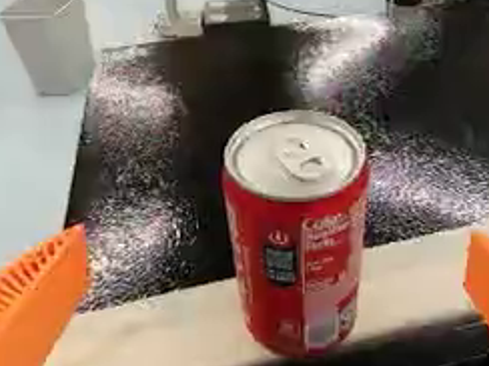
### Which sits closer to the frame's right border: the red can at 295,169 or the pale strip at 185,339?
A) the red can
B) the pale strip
A

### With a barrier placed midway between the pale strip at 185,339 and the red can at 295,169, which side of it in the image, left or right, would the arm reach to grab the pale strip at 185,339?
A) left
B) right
A

